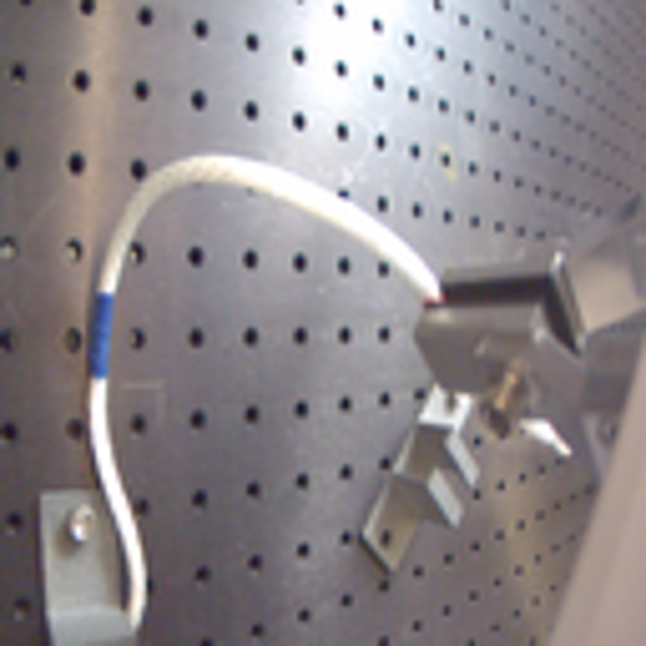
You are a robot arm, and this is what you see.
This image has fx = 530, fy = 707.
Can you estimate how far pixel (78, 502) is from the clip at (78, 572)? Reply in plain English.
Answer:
Estimated: 0.8 in.
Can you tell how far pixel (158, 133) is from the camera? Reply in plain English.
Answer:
Roughly 7.9 in from the viewpoint.
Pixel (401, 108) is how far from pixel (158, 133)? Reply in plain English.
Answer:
About 5.4 in.
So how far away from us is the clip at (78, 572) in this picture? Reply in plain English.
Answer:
Its depth is about 7.0 in.
